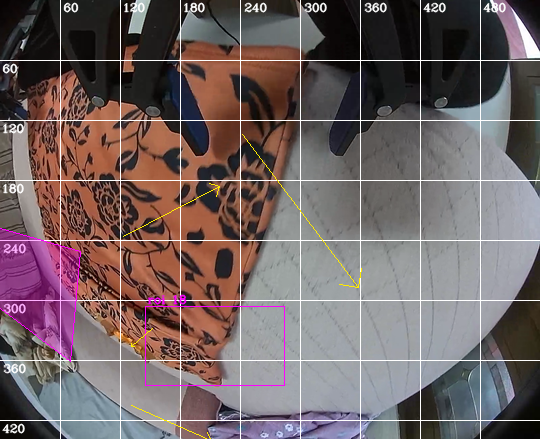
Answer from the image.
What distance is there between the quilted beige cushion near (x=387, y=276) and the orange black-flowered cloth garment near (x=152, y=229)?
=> ~208 mm.
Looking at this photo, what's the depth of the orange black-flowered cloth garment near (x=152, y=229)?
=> ~165 mm.
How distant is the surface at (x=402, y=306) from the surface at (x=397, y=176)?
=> ~130 mm.
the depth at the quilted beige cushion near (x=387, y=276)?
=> ~146 mm.
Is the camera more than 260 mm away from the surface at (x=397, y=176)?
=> No.
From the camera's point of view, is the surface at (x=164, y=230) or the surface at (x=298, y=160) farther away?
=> The surface at (x=164, y=230).
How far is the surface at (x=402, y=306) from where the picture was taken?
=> ~156 mm.
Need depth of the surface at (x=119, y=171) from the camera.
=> ~149 mm.
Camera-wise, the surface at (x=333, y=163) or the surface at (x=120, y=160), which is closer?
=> The surface at (x=333, y=163).
